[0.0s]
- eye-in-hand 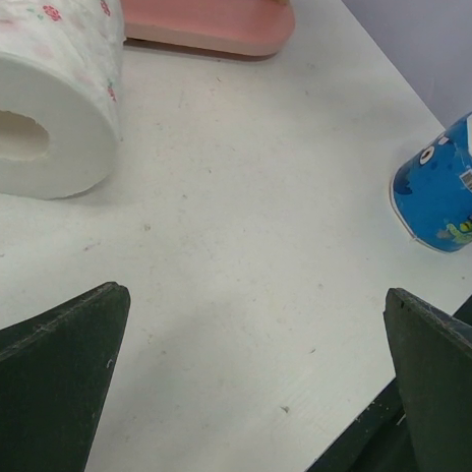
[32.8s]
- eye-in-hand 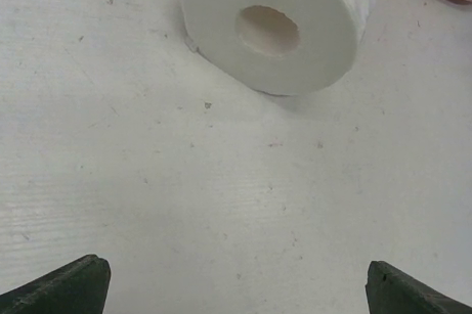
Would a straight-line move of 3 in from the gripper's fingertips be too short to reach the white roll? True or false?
True
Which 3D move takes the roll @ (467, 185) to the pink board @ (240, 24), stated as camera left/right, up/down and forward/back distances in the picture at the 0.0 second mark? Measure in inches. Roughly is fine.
Left: 8 in; up: 7 in; forward: 2 in
